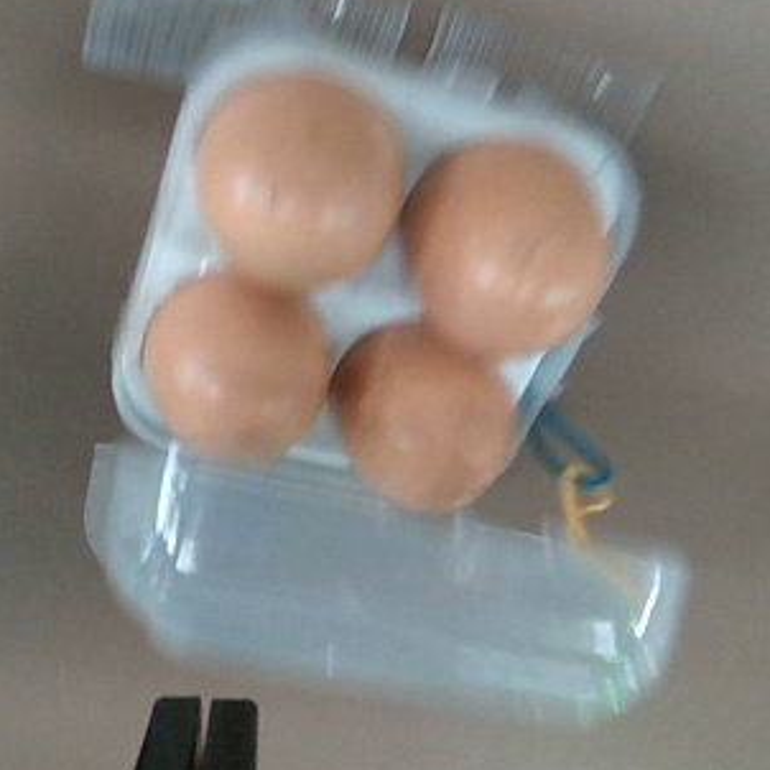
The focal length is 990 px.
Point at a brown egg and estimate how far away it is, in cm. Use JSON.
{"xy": [299, 179], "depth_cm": 19.0}
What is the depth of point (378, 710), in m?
0.354
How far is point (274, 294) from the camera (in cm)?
21.5
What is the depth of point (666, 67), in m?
0.235
